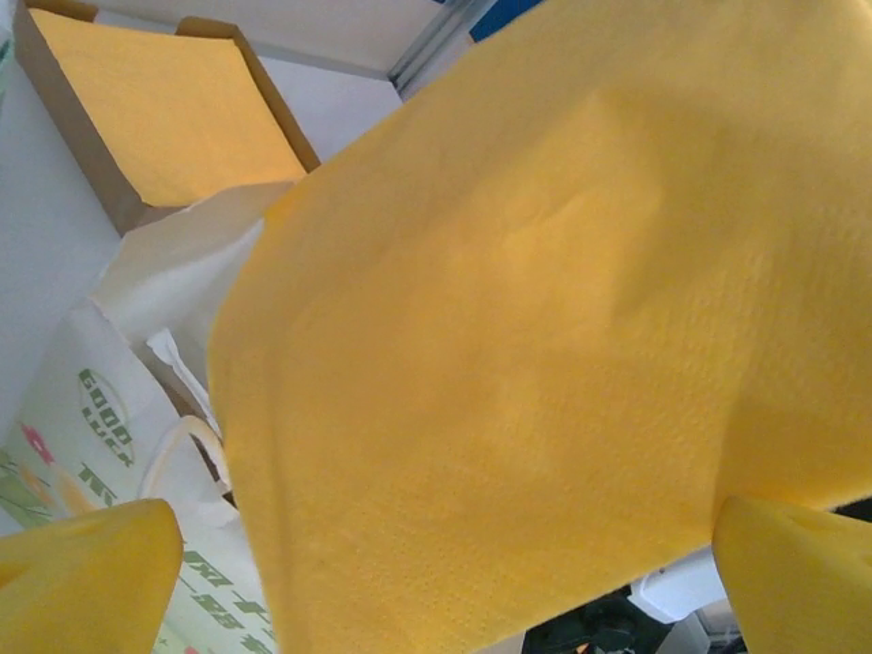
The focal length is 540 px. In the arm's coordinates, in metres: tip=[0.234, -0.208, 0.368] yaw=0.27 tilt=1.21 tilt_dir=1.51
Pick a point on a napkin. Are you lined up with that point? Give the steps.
Napkin: pixel (545, 301)
Spot straight below the gripper: below the image
Error right in the image ~ 0.008 m
Error up in the image ~ 0.041 m
Image right, in the arm's axes = (cos(yaw), sin(yaw)) = (cos(0.27), sin(0.27)) = (0.964, 0.267)
Image up, in the arm's axes = (-sin(yaw), cos(yaw)) = (-0.267, 0.964)
Move = error right * image right + error up * image up = 0.008 * (0.964, 0.267) + 0.041 * (-0.267, 0.964) = (-0.003, 0.042) m
Target = tip + move = (0.234, -0.208) + (-0.003, 0.042) = (0.231, -0.166) m
Distance to move = sqrt((-0.003)**2 + 0.042**2) = 0.042 m
Lined up (within 0.02 m)? 0.042 >= 0.02, so no
